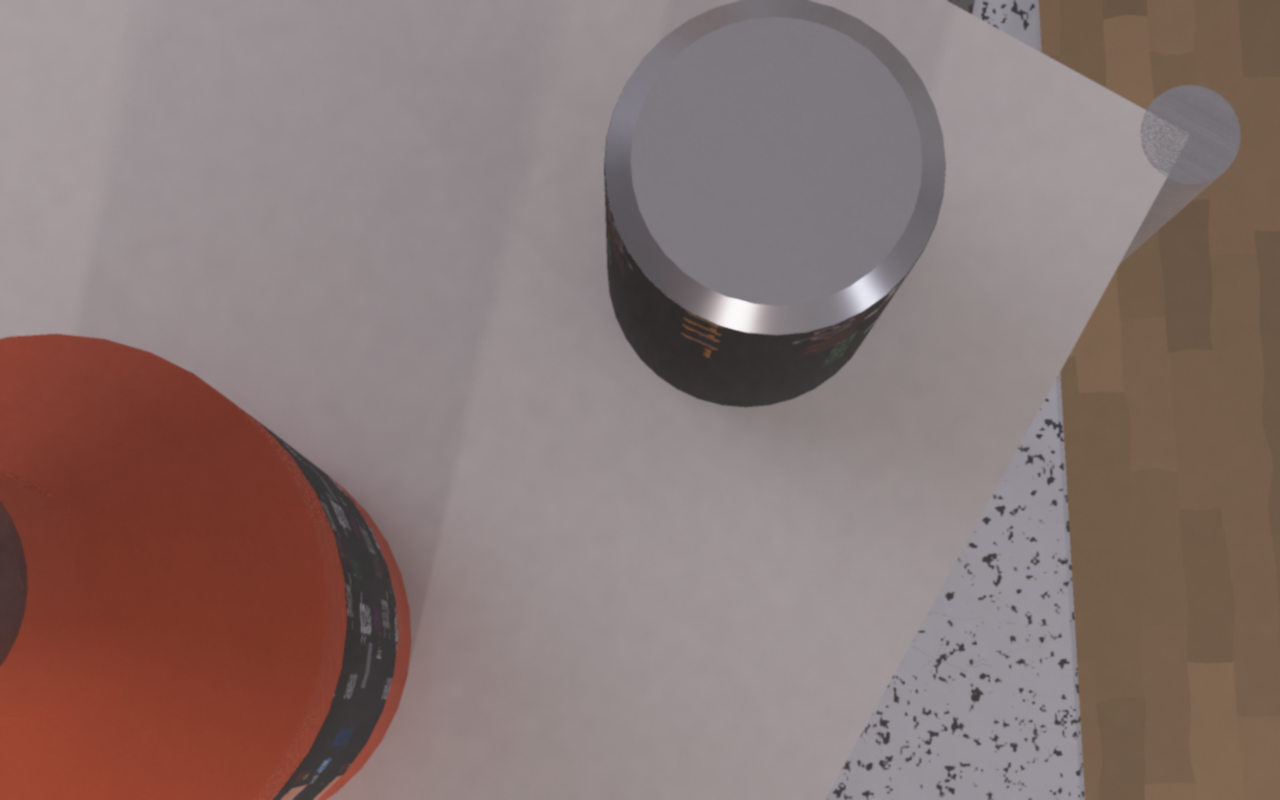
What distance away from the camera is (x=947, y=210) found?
64.4 centimetres

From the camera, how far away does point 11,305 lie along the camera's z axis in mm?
641

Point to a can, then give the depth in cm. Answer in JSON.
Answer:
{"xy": [766, 197], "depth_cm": 50.8}

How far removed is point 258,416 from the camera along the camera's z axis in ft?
2.098

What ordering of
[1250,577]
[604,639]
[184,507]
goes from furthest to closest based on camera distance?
[1250,577], [604,639], [184,507]

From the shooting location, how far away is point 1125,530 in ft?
5.980

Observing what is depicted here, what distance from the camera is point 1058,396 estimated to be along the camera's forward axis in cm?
118.9

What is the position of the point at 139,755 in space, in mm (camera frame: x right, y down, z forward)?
(-64, 45, 420)

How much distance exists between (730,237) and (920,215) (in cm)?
3.0

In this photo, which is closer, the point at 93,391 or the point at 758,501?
the point at 93,391

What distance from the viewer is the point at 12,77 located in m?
0.645

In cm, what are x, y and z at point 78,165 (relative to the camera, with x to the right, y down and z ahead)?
(-10.9, -4.6, 64.4)

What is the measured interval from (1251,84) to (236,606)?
148.5 centimetres

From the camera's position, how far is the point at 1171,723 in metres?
1.813

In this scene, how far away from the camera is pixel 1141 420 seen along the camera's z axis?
1828 mm

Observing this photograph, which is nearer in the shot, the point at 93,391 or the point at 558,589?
the point at 93,391

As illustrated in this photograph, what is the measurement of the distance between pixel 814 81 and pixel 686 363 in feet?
0.285

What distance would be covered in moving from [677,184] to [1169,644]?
1.350 m
